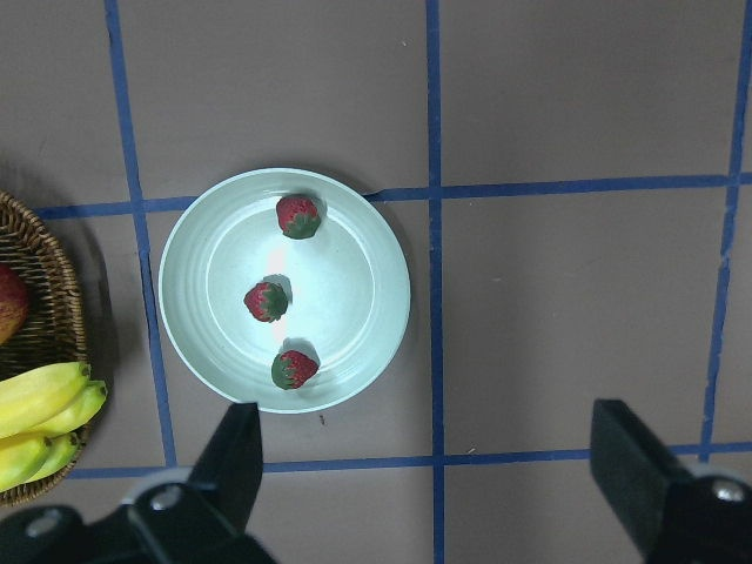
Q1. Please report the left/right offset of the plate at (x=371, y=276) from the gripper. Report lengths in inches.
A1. 1 inch to the left

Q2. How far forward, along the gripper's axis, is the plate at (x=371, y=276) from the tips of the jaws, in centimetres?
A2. 29 centimetres

